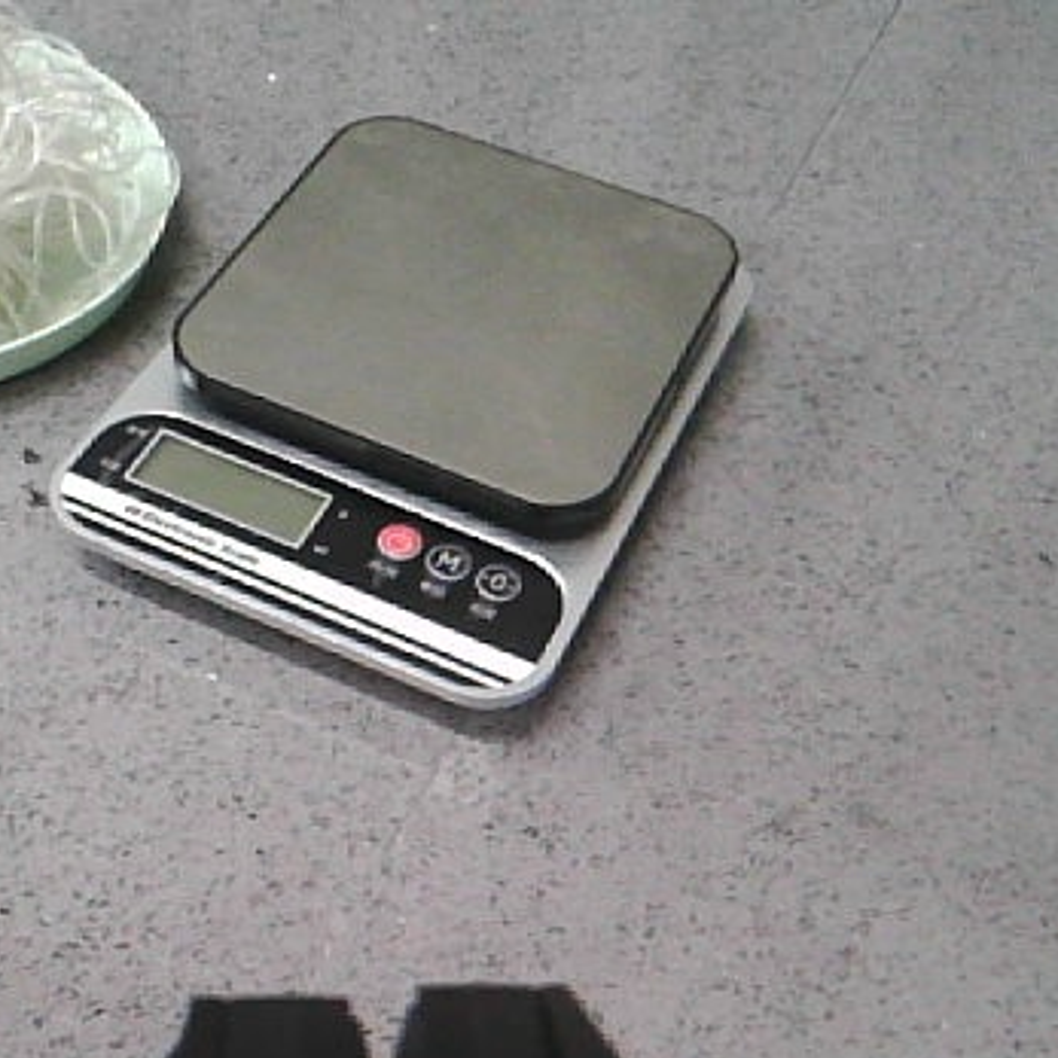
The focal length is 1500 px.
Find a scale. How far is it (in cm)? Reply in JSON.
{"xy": [394, 443], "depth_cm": 40.6}
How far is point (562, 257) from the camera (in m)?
0.46
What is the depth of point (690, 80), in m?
0.58
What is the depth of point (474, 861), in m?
0.37
